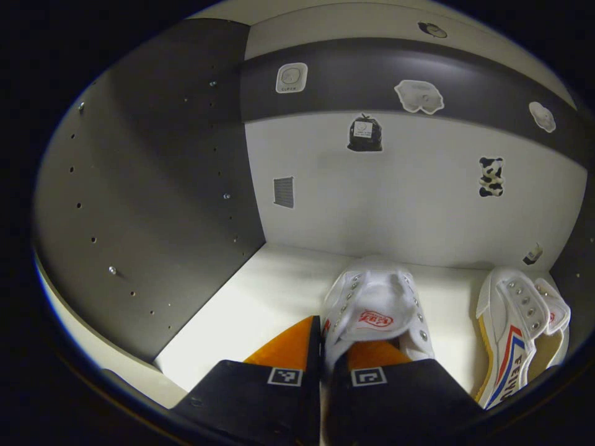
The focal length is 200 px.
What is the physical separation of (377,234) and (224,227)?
184 millimetres

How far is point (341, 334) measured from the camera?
0.321 ft

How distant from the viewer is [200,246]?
197 mm

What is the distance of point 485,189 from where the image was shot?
132 mm

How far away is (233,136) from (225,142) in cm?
1.7

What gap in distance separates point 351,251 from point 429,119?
0.203 metres

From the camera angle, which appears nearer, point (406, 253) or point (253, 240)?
point (406, 253)

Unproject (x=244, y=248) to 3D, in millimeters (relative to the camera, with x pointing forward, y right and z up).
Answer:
(270, -75, -39)

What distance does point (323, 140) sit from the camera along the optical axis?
0.186m

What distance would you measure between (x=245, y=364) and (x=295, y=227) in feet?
0.706

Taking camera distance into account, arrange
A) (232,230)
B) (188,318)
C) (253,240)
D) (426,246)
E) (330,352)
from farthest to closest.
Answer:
(253,240)
(232,230)
(426,246)
(188,318)
(330,352)

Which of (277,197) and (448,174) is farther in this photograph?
(277,197)

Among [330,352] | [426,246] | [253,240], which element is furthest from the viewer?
[253,240]

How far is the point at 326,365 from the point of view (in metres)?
0.076

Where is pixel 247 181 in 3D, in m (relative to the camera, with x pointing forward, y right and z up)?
(0.252, -0.067, 0.061)

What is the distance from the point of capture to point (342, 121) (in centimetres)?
16.7

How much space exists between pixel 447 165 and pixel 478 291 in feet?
0.582

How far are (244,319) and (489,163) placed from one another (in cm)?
31.5

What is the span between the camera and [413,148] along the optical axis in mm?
152

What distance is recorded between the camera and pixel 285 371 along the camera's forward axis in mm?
62

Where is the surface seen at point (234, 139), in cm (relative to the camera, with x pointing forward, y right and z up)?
(21.3, -7.9, 11.3)

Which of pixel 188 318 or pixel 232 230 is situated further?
pixel 232 230

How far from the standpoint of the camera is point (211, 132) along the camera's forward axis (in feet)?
0.588
